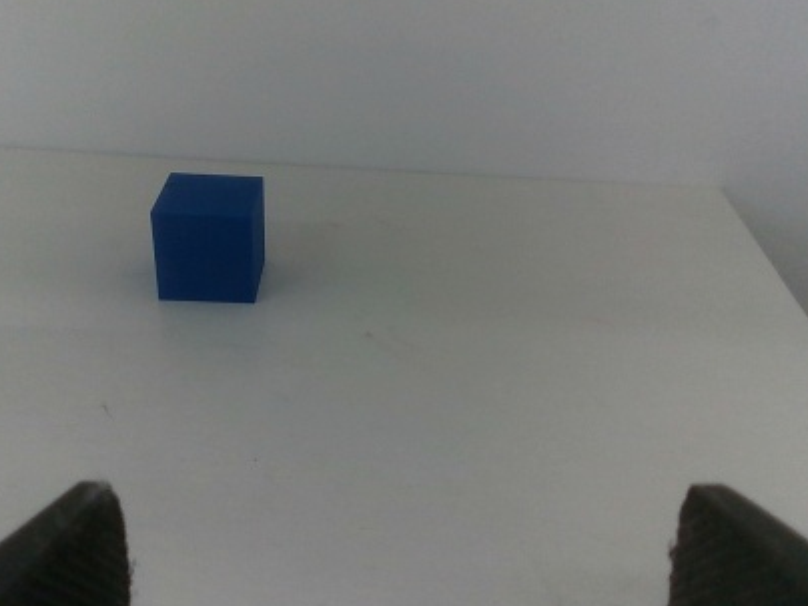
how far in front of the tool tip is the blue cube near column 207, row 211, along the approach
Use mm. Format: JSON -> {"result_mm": 334}
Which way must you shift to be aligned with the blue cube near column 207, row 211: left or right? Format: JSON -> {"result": "left"}
